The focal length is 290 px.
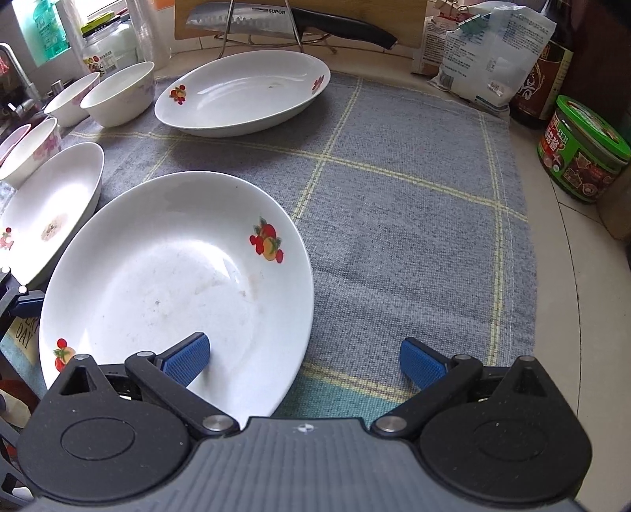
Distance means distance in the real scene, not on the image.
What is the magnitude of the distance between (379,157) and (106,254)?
0.224 meters

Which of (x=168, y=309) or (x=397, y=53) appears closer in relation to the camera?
(x=168, y=309)

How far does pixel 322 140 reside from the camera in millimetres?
237

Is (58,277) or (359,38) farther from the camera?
(359,38)

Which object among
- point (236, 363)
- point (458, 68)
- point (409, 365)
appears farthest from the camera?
point (458, 68)

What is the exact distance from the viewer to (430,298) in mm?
165

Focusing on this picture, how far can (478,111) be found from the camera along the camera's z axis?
261 mm

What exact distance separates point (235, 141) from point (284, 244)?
14.4 centimetres

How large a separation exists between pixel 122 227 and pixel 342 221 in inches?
6.16

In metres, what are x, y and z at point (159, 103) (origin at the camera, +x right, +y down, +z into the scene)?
(-0.151, -0.173, 0.240)

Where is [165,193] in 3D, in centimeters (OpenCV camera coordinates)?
(-9.6, -5.3, 18.1)

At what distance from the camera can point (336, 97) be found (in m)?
0.273

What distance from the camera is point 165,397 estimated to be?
2.48 inches

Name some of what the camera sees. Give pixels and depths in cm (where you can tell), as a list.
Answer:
- grey checked cloth (394, 196): 20.2 cm
- pale table (571, 275)
- tap (25, 82)
- window (27, 18)

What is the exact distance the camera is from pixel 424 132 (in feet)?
0.787

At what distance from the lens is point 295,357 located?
0.122 m

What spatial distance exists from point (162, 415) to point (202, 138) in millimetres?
262

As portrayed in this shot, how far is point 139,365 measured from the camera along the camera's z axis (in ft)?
0.264
